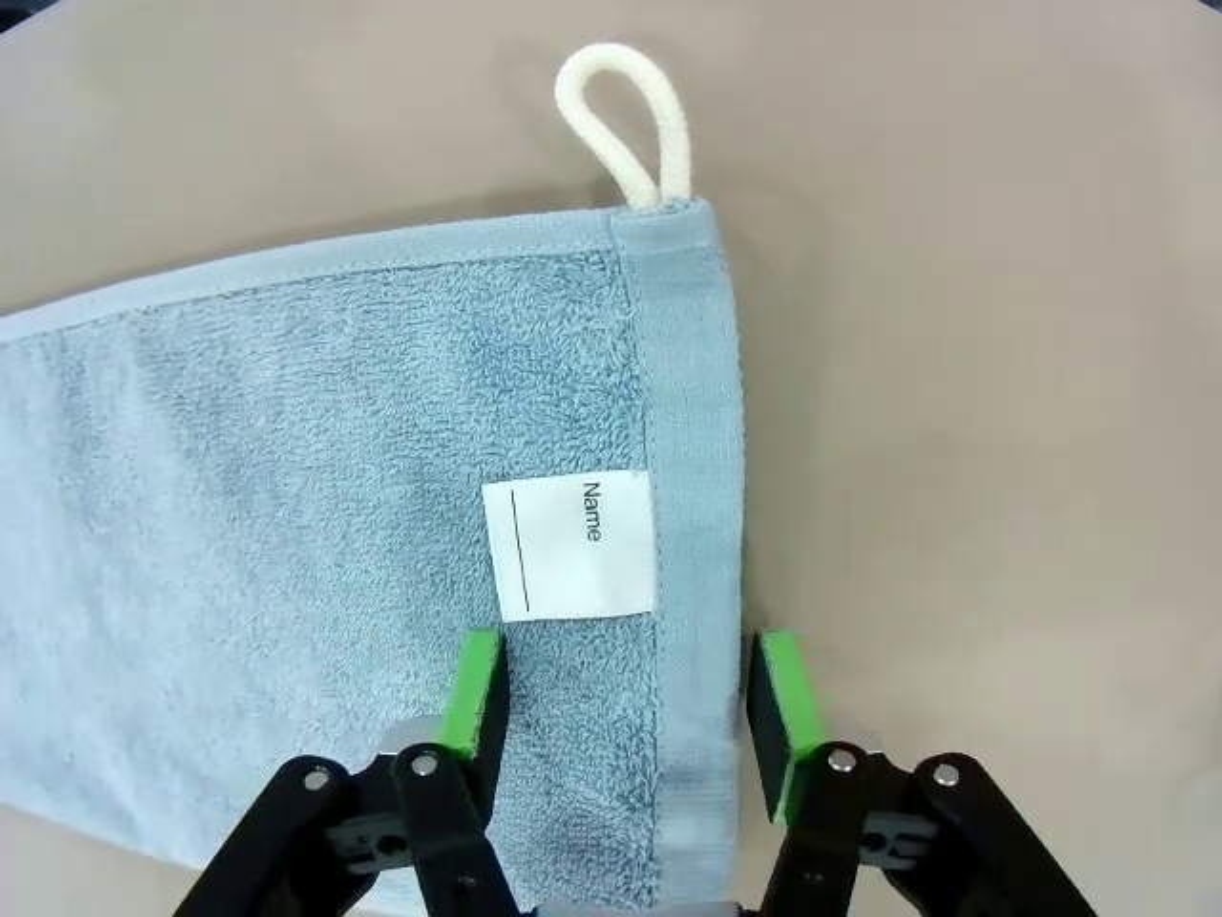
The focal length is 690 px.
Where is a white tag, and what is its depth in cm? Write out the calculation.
Pixel: (569, 547)
Edge pixels: (491, 555), (653, 540)
Span in pixels = sqrt((653 - 491)**2 + (555 - 540)**2) = 163 px
True span ~ 3.4 cm
Depth = focal length * true span / span in pixels = 690 * 3.4 / 163 = 14.4 cm
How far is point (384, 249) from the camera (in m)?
0.13
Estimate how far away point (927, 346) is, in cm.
13.7
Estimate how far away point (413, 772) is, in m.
0.10
